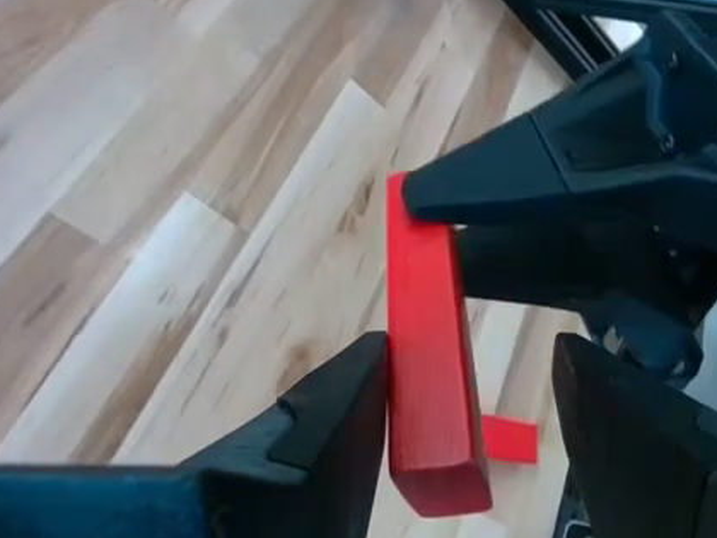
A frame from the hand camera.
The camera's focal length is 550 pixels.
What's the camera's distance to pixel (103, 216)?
Depth: 30 cm.
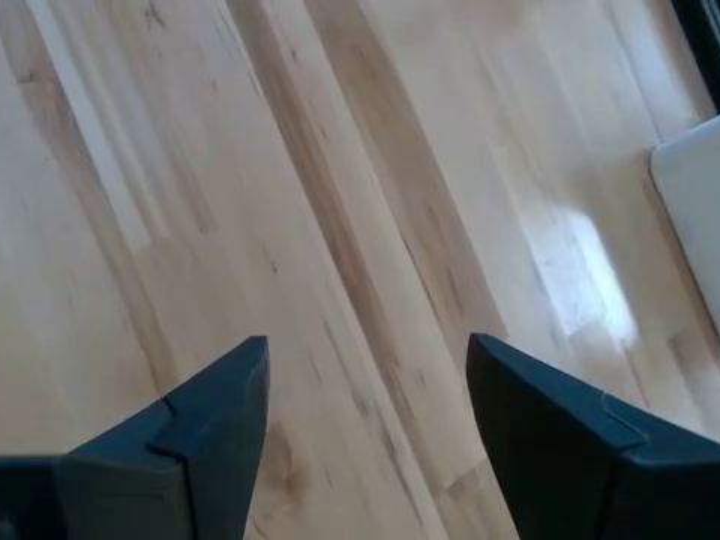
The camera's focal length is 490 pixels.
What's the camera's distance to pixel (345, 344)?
Depth: 24 cm.
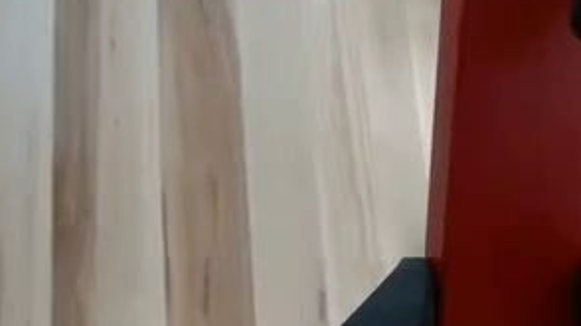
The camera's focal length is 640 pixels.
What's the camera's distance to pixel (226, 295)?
Depth: 31 cm.
